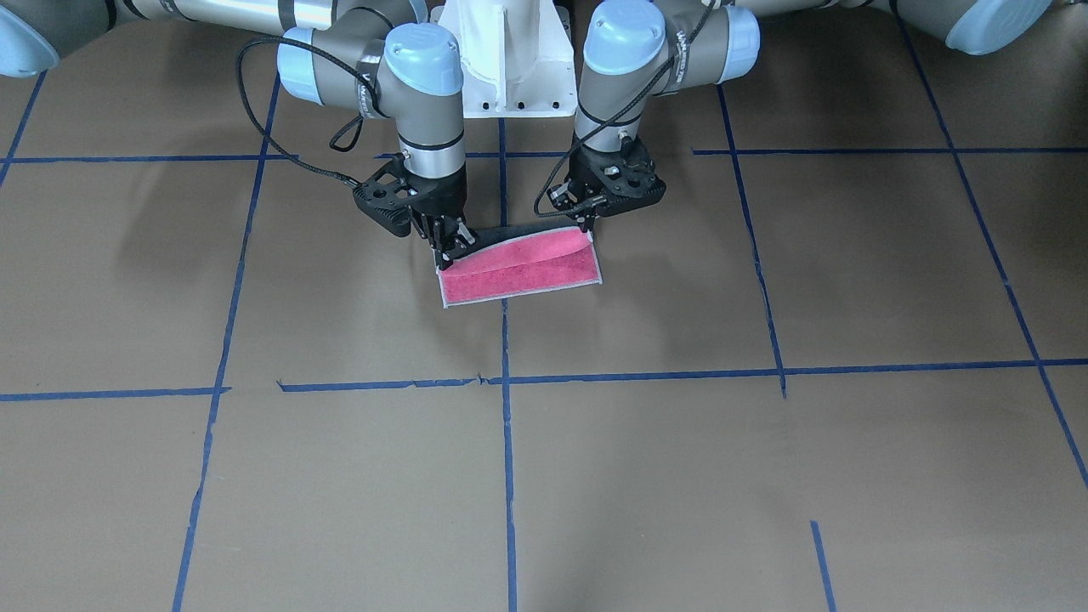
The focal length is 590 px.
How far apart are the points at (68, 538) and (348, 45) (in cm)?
69.0
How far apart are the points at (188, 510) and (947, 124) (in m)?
1.364
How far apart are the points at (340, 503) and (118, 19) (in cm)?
68.3
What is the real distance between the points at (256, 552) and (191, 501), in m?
0.111
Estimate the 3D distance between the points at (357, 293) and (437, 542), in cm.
37.7
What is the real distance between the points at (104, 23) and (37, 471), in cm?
57.4
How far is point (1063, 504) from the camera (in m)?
0.792
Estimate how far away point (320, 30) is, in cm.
62.5
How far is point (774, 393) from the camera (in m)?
0.844
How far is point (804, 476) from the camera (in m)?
0.794
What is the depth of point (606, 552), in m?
0.748
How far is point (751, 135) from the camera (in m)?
1.035
